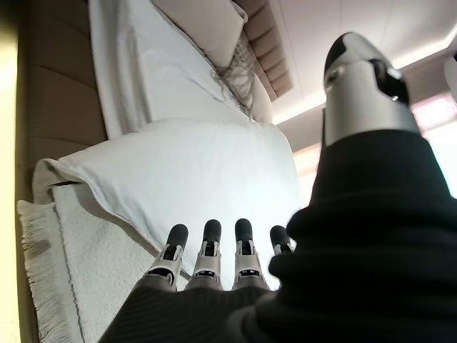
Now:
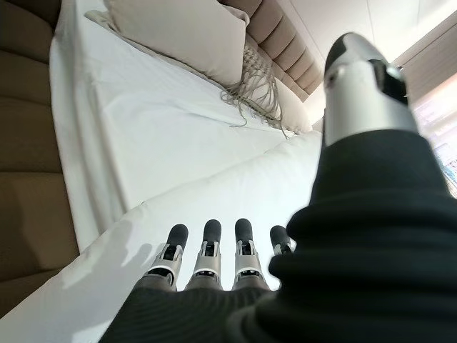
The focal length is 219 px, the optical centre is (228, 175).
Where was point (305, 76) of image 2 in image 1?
[279, 80]
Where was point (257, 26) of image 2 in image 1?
[252, 26]
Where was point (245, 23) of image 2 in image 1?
[244, 21]
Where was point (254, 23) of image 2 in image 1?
[250, 24]
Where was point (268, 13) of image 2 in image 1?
[262, 19]
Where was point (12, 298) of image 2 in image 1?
[67, 153]
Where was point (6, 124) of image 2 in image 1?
[61, 41]
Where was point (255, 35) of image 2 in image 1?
[248, 33]
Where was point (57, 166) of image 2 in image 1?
[94, 84]
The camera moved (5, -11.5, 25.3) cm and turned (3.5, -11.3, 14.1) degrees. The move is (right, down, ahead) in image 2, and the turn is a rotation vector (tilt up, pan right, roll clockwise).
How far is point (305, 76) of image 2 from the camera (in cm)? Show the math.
Match in image 1: (279, 80)
Lens distortion: small
Without the rotation = (279, 80) rotated by (-3.5, 11.3, -14.1) degrees = (300, 75)
Parallax in x = 300 − 305 = -5 px, too small to triangulate
Depth by eye ≈ 154.5 cm
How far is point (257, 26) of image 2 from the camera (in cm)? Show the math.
Match in image 1: (252, 26)
Lens distortion: small
Without the rotation = (252, 26) rotated by (-3.5, 11.3, -14.1) degrees = (259, 35)
Parallax in y = 35 − 26 = 9 px, too small to triangulate
Depth by eye ≈ 111.2 cm
